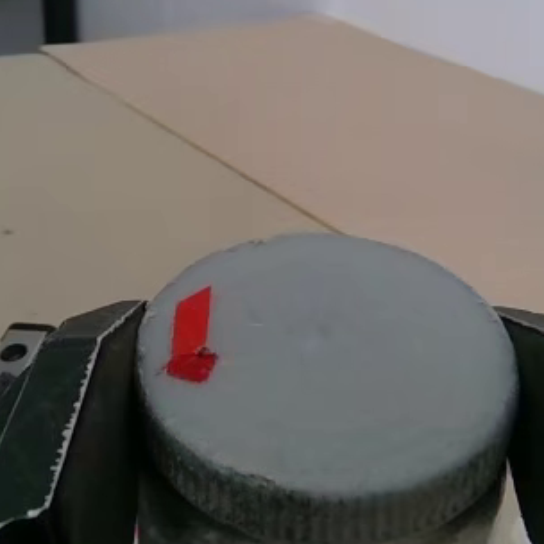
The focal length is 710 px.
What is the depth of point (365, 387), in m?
0.080
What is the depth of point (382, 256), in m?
0.099
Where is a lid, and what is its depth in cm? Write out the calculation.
Position in the image: (326, 360)
Endpoints: (142, 390), (516, 390)
Size in pixels = 516 - 142 = 374 px
Actual size ~ 4.3 cm
Distance from the camera = focal length * actual size / size in pixels = 710 * 4.3 / 374 = 8.2 cm
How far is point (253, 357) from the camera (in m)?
0.084
